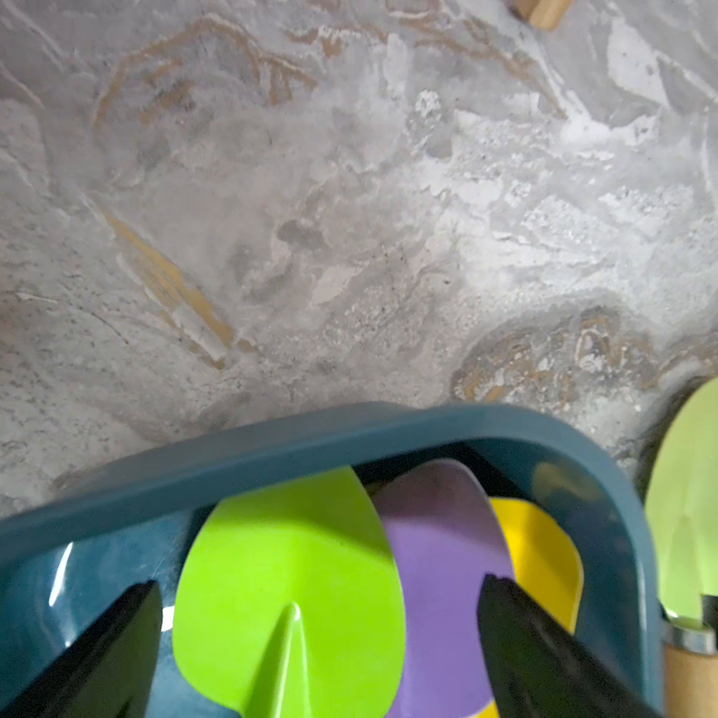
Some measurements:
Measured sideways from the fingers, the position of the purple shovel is 3 cm to the right.
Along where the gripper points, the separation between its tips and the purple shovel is 2 cm.
